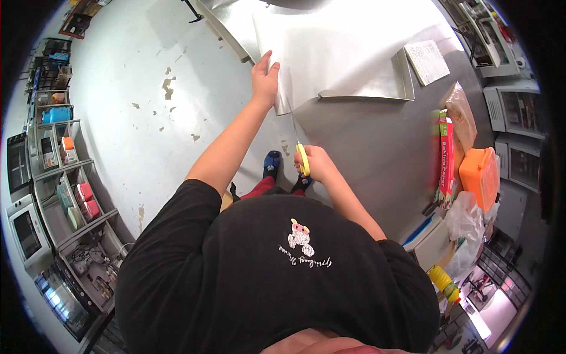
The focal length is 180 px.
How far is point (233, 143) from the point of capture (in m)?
0.329

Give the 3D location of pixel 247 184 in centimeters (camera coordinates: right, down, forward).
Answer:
(-21.7, 3.0, 133.7)

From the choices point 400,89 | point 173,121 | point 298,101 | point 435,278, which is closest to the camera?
point 298,101

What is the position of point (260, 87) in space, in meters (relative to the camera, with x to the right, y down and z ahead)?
(-0.035, -0.199, 0.350)

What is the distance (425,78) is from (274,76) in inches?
21.20

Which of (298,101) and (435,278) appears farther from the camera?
(435,278)

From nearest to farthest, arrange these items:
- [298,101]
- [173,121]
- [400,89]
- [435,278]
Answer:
[298,101] < [400,89] < [435,278] < [173,121]

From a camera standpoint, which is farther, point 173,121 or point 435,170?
point 173,121

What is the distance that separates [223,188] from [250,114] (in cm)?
15.5

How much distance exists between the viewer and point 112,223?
155.9cm

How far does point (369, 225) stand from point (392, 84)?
17.05 inches

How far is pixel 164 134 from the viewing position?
4.211 ft

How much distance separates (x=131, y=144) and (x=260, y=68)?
1676mm

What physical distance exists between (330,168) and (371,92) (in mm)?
289

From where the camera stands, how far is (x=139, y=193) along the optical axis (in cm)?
141.1

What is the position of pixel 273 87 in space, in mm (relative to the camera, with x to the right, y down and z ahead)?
(-7, -201, 356)

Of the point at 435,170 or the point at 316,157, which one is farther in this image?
the point at 435,170

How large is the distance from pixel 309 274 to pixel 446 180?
637 millimetres

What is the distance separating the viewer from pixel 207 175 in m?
0.304

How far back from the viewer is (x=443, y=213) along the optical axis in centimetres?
50.1

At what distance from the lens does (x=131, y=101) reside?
1250 mm

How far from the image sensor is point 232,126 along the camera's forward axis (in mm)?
336

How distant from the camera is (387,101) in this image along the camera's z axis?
1.437 ft
